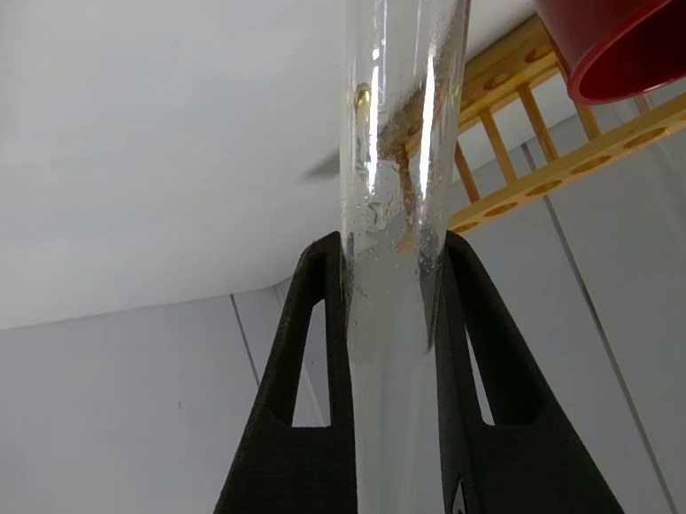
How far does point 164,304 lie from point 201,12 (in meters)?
0.523

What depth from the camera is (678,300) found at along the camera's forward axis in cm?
47.5

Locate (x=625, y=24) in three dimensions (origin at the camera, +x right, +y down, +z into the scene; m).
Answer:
(0.074, -0.061, 0.152)

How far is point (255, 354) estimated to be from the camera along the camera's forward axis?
0.760 metres

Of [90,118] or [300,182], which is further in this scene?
[300,182]

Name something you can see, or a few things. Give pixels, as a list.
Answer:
- clear tube (400, 126)
- red cup (652, 11)

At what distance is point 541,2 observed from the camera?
0.612ft

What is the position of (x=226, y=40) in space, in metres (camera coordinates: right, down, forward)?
(-0.051, -0.094, 0.251)

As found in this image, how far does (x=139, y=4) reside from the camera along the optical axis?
21.2 centimetres

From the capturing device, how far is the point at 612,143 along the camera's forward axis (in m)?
0.296

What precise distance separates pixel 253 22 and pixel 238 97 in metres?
0.059

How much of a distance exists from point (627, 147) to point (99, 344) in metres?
0.551

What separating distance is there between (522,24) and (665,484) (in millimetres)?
409

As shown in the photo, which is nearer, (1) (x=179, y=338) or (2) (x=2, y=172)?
(2) (x=2, y=172)

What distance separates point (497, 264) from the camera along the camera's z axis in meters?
0.584

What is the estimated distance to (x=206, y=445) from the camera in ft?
2.181

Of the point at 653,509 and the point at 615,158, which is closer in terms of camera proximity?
the point at 615,158

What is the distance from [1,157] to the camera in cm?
27.2
